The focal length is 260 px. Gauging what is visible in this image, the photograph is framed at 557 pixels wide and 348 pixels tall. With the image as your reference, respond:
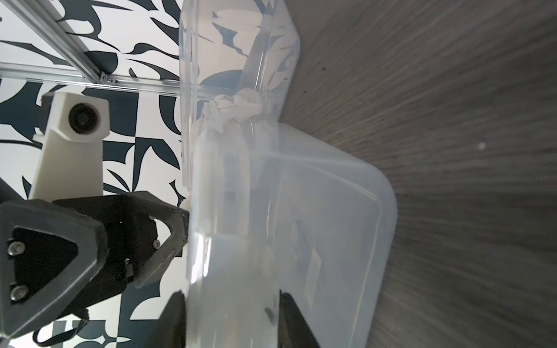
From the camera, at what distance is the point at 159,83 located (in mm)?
694

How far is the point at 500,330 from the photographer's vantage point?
0.078 m

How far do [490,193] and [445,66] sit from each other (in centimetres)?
4.0

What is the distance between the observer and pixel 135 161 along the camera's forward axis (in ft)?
2.291

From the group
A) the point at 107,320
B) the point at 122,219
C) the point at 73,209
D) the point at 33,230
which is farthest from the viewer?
the point at 107,320

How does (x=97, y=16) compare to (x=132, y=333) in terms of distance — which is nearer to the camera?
(x=97, y=16)

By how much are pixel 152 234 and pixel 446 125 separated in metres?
0.173

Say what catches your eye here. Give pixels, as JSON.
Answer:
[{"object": "open clear lunch box", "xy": [234, 43]}]

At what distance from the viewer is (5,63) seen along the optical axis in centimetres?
57.3

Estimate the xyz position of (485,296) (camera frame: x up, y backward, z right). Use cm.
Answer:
(-3.0, -8.1, 5.5)

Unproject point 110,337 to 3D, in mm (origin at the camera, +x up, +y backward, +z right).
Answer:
(-414, -672, -459)

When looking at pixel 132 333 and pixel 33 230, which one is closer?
pixel 33 230

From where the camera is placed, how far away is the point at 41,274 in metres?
0.120

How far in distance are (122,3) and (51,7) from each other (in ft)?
0.443

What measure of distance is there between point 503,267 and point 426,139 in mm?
41

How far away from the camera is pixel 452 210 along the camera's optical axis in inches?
3.57

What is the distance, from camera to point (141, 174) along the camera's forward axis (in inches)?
27.69

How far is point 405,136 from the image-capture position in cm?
11.0
